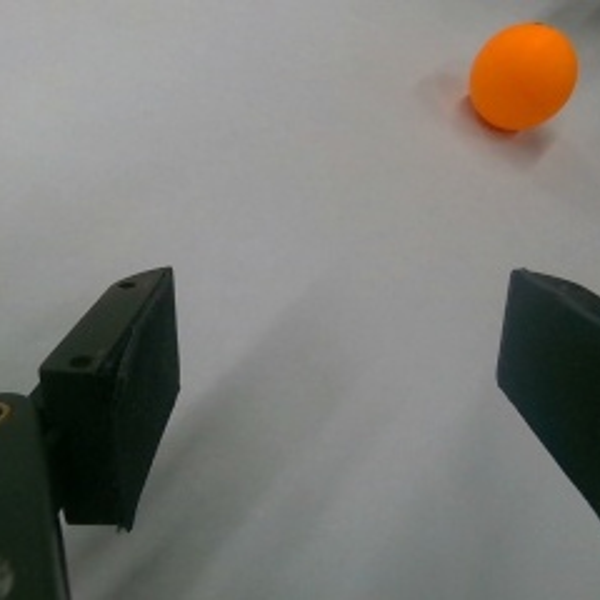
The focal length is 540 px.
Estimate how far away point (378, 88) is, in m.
0.225
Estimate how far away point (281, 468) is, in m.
0.132
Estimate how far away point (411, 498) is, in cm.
13.6
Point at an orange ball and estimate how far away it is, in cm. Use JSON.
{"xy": [526, 63], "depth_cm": 20.0}
